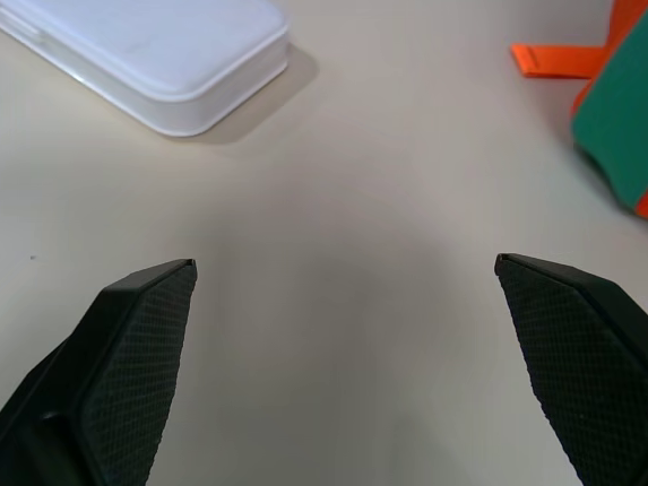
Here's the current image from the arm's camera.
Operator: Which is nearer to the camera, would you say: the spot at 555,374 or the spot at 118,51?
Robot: the spot at 555,374
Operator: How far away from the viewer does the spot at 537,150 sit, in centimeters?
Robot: approx. 20.3cm
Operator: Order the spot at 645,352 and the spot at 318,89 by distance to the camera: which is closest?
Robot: the spot at 645,352
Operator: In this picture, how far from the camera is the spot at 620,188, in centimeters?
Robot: approx. 18.3cm
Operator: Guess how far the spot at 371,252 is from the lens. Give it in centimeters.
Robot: approx. 15.5cm
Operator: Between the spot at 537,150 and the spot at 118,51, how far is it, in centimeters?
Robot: approx. 18.1cm
